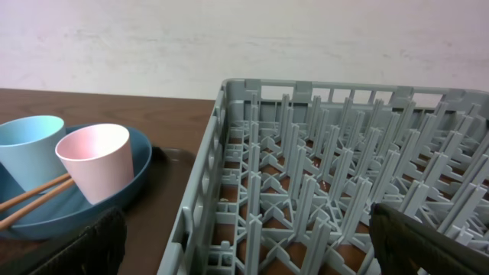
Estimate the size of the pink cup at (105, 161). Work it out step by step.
Real size ≈ 8.8 cm
Opposite edges: (83, 128), (122, 188)
Size in pixels = √((122 − 83)² + (188 − 128)²) = 72 px
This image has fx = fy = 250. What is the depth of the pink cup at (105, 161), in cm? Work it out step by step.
Depth = focal length × real size ÷ size in pixels = 250 × 8.8 ÷ 72 = 30.6 cm
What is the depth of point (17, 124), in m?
0.31
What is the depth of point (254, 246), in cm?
21.5
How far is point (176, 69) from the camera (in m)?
0.58
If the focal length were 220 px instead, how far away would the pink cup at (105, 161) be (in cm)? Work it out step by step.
Depth = focal length × real size ÷ size in pixels = 220 × 8.8 ÷ 72 = 26.9 cm
